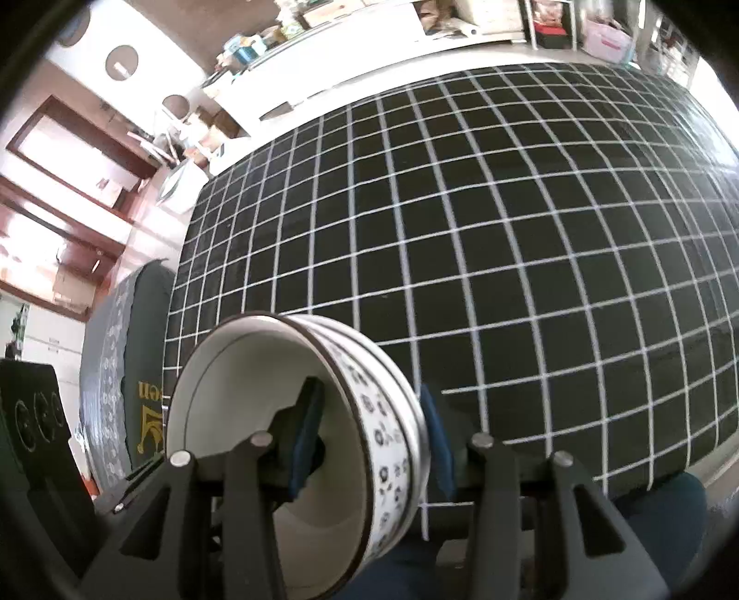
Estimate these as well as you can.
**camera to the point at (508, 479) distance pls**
roughly 6.0 cm

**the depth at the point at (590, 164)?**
roughly 21.9 cm

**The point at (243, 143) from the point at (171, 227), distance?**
roughly 75.3 cm

